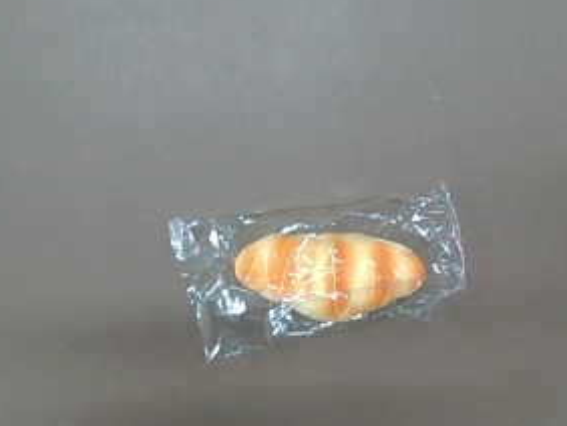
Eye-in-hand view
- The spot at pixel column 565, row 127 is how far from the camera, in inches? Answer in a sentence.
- The distance between the lens and the spot at pixel column 565, row 127 is 21.9 inches.
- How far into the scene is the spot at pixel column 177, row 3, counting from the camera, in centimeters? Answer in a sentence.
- The range from the camera to the spot at pixel column 177, row 3 is 53.7 centimeters.
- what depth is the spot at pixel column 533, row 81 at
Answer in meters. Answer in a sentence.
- Relative to the camera, the spot at pixel column 533, row 81 sits at a depth of 0.553 meters.
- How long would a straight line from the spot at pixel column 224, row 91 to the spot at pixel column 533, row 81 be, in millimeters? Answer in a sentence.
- The segment joining the spot at pixel column 224, row 91 and the spot at pixel column 533, row 81 has a length of 216 millimeters.
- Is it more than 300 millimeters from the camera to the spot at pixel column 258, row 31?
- yes
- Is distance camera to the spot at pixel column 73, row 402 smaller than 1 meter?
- yes
